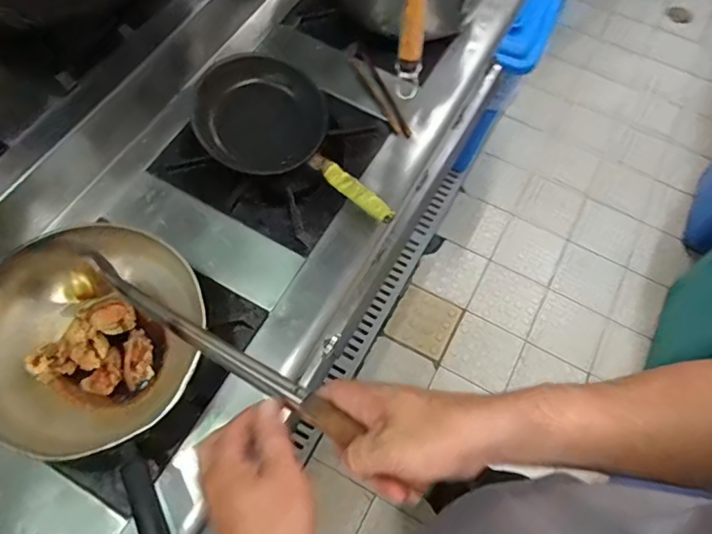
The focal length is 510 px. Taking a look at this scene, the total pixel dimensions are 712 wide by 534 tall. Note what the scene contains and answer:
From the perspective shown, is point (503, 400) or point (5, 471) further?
point (5, 471)

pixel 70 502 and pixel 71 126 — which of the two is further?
pixel 71 126

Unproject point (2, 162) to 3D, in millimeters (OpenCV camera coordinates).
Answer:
(-487, -143, 697)

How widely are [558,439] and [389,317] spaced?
123.1 centimetres

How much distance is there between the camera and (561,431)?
14.24 inches

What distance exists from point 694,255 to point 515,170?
0.670 meters

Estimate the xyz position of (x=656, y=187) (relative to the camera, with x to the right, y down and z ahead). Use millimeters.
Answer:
(1117, -294, 1883)

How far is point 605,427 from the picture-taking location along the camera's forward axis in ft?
1.189

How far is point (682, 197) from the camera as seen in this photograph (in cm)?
186.8

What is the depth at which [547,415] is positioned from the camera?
1.188ft

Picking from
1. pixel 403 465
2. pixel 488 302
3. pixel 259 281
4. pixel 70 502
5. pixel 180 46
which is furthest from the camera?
pixel 488 302

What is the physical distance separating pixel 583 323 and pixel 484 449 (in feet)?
4.681

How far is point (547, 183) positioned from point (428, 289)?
679mm

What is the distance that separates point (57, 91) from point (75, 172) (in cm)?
12.0

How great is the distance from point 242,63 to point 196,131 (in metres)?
0.168

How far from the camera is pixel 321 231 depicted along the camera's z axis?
0.808m

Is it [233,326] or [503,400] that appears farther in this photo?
[233,326]

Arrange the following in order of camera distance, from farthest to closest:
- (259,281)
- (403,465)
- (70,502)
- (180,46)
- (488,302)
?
(488,302) > (180,46) > (259,281) > (70,502) > (403,465)

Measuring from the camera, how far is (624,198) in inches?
76.04

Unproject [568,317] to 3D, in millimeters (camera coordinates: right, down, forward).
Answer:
(688, 164, 1639)

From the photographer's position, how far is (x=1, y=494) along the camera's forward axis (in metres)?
0.618

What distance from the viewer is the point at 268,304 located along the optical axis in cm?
74.5

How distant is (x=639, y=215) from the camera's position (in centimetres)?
195.6
